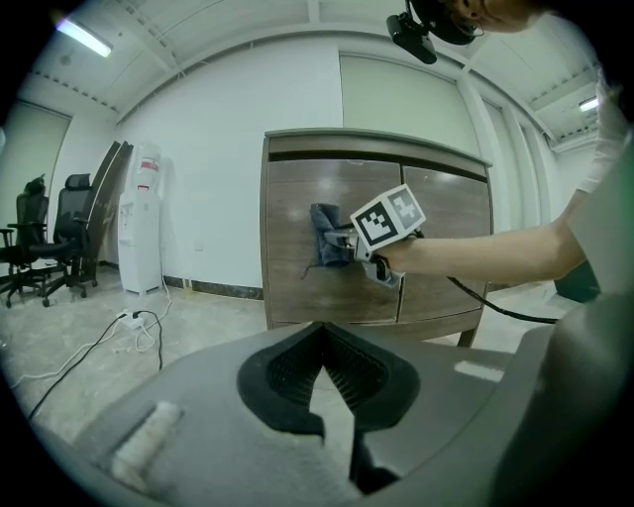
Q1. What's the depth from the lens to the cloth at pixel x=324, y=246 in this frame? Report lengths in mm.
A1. Somewhere near 331mm.

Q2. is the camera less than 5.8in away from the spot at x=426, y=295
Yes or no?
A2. no

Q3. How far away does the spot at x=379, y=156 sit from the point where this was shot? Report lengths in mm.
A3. Close to 340mm.

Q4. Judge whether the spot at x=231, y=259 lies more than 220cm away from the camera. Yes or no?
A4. no

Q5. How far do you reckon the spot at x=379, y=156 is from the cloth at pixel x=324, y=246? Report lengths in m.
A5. Roughly 0.282m.

